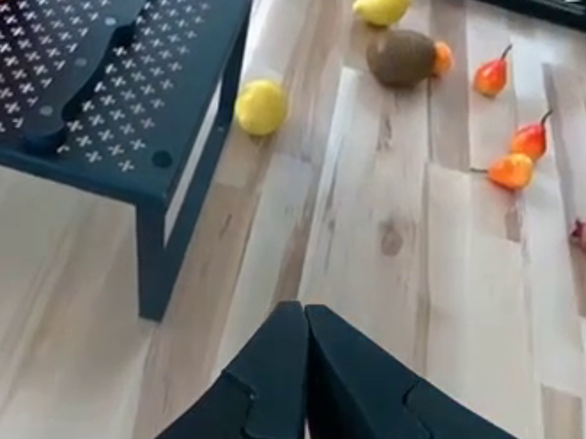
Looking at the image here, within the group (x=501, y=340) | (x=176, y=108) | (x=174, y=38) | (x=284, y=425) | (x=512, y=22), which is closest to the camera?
(x=284, y=425)

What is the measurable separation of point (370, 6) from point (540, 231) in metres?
0.290

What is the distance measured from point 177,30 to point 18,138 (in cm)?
12.3

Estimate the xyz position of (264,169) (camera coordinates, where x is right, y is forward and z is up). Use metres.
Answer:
(-0.024, 0.474, 0.041)

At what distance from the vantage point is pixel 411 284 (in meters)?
0.441

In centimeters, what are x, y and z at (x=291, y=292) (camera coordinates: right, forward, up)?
(-0.2, 41.0, -5.3)

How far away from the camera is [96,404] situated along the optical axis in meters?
0.330

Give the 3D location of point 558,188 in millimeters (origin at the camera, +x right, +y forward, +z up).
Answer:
(244, 549, 28)

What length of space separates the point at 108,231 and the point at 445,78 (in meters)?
0.387

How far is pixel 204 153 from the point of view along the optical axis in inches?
18.35

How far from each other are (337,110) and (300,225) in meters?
0.144

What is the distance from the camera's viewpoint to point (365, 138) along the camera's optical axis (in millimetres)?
526

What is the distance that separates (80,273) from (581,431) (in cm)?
35.8

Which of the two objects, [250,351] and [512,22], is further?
[512,22]

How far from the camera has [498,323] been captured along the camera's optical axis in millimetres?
439

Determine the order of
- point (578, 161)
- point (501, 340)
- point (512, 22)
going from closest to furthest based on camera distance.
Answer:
point (501, 340)
point (578, 161)
point (512, 22)

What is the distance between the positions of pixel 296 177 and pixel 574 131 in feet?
1.036

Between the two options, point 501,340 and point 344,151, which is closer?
point 501,340

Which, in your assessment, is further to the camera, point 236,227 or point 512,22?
point 512,22

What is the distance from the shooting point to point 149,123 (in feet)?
0.952

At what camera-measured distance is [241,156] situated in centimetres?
47.6

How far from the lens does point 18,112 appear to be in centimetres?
27.3

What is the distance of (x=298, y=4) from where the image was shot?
0.628 metres
